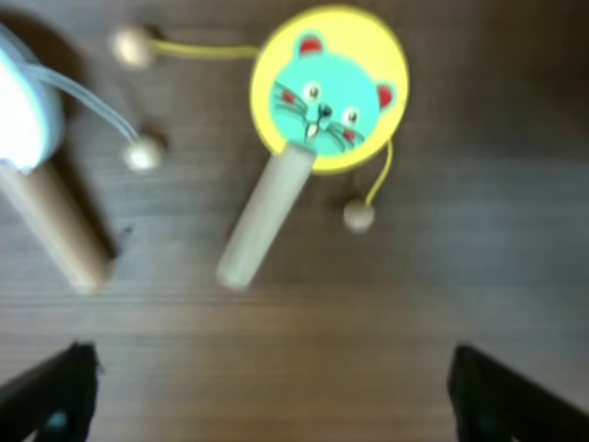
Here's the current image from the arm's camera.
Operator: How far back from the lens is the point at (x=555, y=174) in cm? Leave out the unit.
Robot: 16.0
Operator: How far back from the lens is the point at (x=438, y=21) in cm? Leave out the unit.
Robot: 12.5
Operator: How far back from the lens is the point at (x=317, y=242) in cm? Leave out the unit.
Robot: 16.7
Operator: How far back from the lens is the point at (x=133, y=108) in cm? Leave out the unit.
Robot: 13.0
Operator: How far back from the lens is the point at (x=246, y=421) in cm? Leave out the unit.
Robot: 23.1
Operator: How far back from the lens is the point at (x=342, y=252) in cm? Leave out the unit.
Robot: 17.1
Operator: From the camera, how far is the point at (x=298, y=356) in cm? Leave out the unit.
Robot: 20.4
